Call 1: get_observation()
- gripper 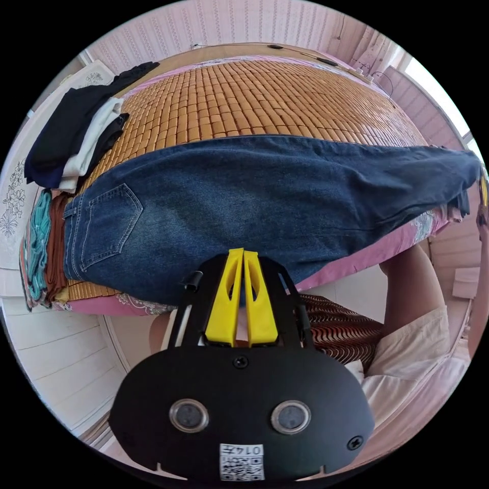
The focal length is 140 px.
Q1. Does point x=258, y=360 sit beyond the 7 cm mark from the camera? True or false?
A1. False

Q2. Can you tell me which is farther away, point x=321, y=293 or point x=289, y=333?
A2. Point x=321, y=293

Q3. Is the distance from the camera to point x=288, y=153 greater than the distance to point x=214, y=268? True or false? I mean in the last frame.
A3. True

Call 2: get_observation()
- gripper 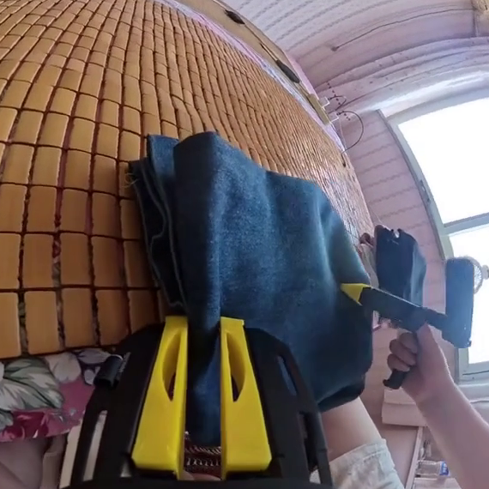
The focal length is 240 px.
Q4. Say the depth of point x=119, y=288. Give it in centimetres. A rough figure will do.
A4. 15 cm

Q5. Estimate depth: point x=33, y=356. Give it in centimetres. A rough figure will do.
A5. 9 cm

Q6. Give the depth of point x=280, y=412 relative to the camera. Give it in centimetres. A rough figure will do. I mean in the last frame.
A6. 6 cm

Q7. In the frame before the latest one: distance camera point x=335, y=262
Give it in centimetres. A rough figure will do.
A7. 20 cm

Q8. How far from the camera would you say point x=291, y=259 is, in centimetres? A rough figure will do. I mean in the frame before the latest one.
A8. 17 cm

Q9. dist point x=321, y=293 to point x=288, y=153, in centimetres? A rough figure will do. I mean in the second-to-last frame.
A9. 72 cm

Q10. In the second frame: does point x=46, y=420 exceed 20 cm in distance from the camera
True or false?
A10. False

